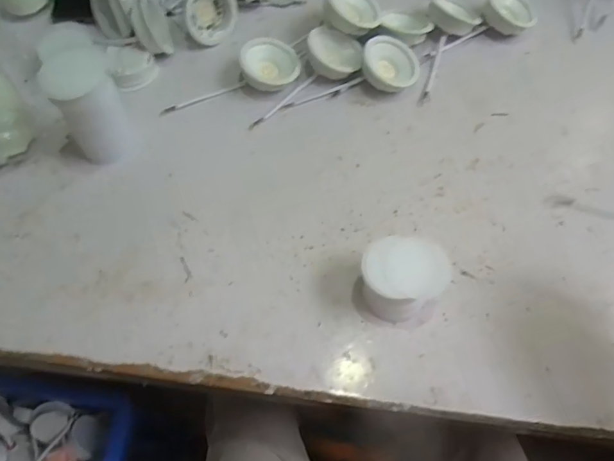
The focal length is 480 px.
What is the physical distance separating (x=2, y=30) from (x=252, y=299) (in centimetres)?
49.3

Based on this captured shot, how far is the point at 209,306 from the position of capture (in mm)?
459

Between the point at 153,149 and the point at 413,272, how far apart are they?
0.321m

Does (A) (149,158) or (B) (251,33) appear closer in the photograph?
(A) (149,158)

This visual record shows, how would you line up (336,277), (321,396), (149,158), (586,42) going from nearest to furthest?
(321,396) < (336,277) < (149,158) < (586,42)

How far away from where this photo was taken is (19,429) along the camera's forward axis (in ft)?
2.550

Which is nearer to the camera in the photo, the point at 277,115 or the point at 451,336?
the point at 451,336

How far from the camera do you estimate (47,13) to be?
640 mm

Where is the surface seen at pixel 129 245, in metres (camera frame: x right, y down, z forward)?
(-0.182, 0.015, 0.488)

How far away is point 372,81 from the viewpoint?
566mm

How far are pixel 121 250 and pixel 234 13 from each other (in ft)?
1.116

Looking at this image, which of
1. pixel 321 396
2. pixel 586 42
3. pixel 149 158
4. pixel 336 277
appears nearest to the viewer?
pixel 321 396

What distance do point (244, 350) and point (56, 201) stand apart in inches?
10.55

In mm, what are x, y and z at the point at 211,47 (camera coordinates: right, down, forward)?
(-124, -237, 616)

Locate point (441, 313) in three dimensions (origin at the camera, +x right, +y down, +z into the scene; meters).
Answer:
(0.129, 0.079, 0.454)

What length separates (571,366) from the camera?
1.416 ft

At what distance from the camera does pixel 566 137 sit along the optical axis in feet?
1.798

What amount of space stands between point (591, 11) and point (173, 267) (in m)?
0.633

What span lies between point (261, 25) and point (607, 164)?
0.462 metres

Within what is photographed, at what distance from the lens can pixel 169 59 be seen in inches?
23.70

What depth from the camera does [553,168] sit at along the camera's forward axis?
1.754ft

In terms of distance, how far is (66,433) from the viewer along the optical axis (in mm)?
757
